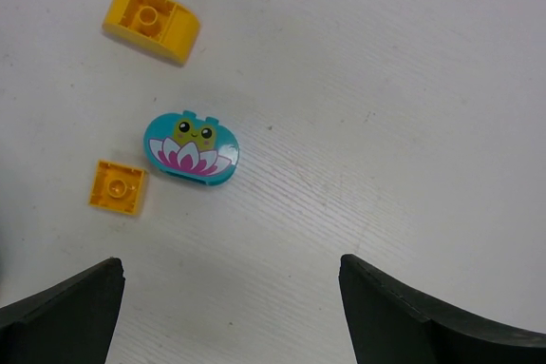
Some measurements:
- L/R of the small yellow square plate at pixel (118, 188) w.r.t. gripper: left
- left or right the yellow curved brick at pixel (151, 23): left
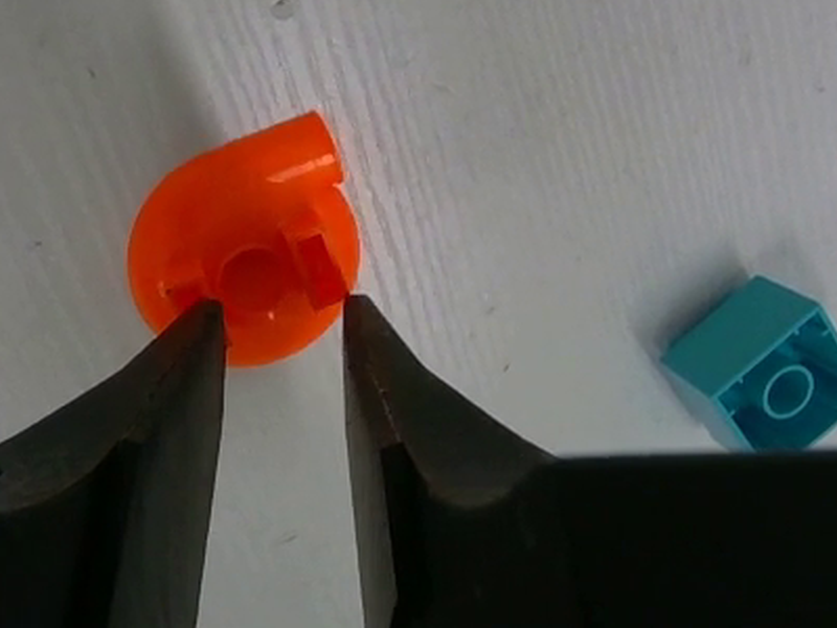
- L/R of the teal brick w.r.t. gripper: right
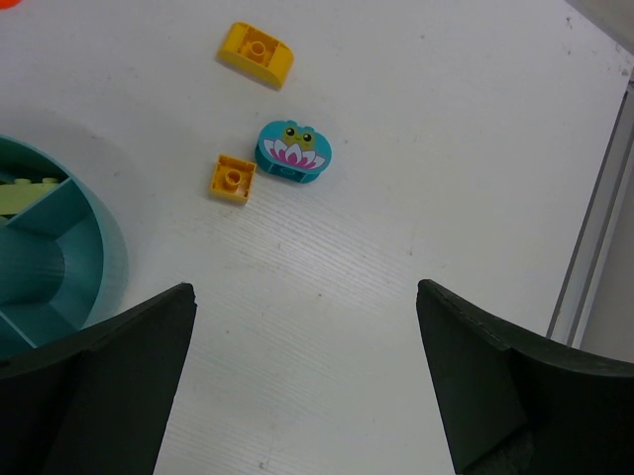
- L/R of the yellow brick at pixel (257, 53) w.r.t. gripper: left
